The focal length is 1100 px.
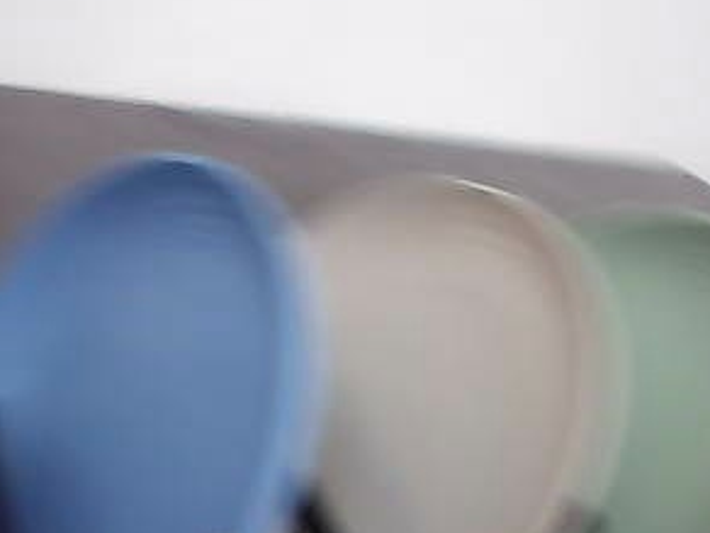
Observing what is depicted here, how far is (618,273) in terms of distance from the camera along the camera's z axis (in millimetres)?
598

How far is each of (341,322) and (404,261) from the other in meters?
0.042

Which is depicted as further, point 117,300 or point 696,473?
point 696,473

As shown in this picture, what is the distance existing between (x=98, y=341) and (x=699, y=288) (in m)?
0.306

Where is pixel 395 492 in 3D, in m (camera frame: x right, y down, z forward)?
(0.017, 0.097, 0.470)

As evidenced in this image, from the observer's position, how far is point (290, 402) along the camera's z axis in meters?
0.331

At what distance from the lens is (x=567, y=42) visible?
1.027m

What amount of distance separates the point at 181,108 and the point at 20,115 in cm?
14.6

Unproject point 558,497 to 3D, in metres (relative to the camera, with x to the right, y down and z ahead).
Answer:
(0.073, 0.084, 0.405)

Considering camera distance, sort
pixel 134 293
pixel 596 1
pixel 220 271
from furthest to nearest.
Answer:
1. pixel 596 1
2. pixel 134 293
3. pixel 220 271

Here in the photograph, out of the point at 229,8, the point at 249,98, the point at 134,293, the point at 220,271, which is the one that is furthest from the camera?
the point at 249,98

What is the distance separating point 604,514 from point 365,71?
494 mm

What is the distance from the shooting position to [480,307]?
474 millimetres

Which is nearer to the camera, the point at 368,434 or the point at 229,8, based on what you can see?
the point at 368,434

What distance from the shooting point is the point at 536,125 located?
3.555 feet

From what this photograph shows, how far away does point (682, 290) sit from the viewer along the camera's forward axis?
0.576 metres

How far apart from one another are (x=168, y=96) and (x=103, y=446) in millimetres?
481

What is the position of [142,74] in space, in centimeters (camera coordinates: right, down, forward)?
(-16.0, -14.4, 82.5)

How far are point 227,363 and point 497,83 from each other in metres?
0.698

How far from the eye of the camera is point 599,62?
3.497 feet

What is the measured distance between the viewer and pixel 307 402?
33.5cm

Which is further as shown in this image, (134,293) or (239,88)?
(239,88)

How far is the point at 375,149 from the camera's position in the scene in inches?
37.55
